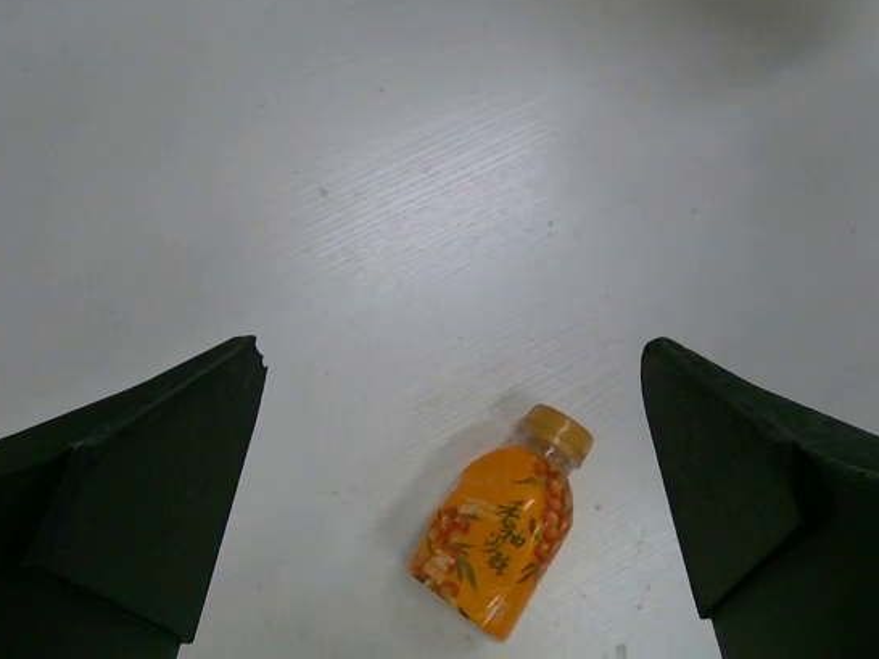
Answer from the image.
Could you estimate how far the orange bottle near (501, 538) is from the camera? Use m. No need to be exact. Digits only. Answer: 0.31
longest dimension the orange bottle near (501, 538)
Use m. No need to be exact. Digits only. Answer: 0.11
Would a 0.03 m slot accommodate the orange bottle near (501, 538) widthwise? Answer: No
